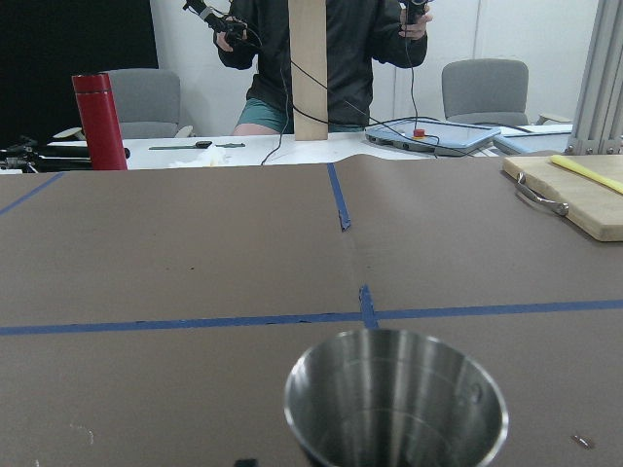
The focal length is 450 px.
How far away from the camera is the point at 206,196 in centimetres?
57.4

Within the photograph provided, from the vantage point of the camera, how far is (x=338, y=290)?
0.363m

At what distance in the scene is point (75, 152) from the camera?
35.87 inches

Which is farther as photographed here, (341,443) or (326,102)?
(326,102)

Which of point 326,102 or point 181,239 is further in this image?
point 326,102

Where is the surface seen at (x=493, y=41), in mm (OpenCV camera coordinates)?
(974, -1050, 2433)

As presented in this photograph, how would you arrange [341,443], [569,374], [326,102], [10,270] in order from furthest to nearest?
[326,102], [10,270], [569,374], [341,443]

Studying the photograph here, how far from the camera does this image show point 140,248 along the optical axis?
442 millimetres

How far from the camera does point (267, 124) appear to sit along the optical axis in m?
1.492

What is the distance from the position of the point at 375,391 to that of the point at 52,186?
2.116ft

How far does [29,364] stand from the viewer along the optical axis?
292mm

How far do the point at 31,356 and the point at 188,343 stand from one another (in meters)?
0.103

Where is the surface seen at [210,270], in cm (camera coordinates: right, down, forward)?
(-8.9, 3.1, 39.7)

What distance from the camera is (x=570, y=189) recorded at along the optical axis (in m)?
0.504

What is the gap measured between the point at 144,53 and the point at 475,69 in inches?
62.76

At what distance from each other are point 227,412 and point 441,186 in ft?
1.395

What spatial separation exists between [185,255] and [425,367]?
1.134ft

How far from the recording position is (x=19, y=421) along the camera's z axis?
24.8 centimetres

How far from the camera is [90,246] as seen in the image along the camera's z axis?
450 millimetres

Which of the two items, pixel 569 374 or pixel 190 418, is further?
pixel 569 374

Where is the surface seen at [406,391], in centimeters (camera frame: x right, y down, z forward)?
(2.4, 4.0, 11.7)

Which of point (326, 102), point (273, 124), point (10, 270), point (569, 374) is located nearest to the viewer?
point (569, 374)

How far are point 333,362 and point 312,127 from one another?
3.921 ft
